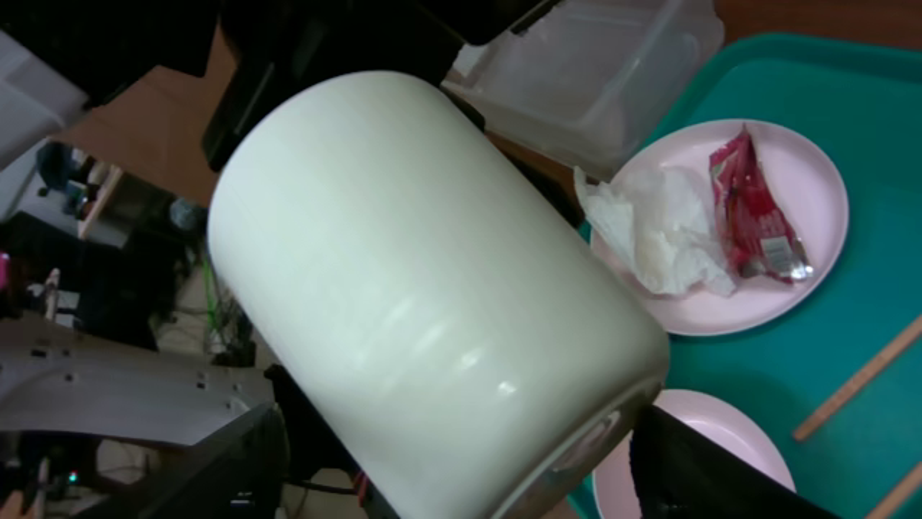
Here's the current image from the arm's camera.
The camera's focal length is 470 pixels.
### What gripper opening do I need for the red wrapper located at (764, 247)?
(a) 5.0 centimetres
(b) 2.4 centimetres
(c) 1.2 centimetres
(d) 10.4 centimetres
a

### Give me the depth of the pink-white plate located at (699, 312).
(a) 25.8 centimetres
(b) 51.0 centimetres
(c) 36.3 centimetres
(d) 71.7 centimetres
c

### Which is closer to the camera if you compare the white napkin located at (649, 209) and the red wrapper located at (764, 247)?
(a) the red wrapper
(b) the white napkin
a

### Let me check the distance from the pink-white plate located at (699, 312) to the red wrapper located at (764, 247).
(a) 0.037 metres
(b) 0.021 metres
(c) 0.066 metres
c

